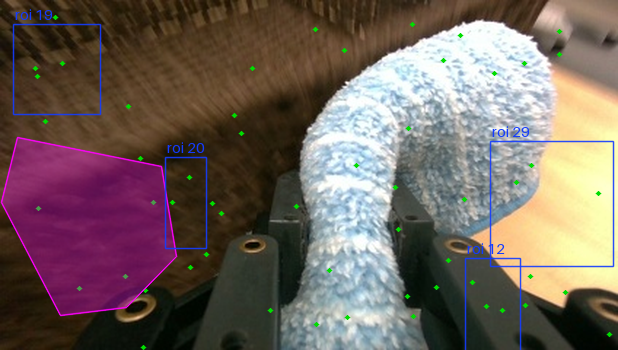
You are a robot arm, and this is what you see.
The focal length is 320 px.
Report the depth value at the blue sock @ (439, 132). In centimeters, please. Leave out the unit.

9.8

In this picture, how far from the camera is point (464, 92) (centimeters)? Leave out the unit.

9.5

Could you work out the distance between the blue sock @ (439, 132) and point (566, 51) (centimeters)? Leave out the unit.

198.6

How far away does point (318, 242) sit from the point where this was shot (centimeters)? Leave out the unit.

7.3

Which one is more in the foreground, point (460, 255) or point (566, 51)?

point (460, 255)

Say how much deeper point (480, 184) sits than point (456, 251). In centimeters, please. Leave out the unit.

4.8

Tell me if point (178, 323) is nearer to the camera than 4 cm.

No.

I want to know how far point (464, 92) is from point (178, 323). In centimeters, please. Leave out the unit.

9.6

